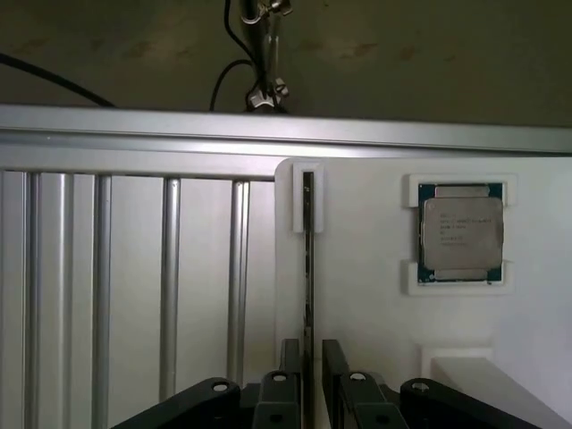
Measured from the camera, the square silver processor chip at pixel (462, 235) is 7 inches away.
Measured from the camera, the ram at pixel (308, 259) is 7 inches away.
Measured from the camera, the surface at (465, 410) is 3 inches away.
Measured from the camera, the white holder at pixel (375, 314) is 8 inches away.
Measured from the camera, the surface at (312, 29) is 42 inches away.
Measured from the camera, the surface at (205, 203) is 8 inches away.
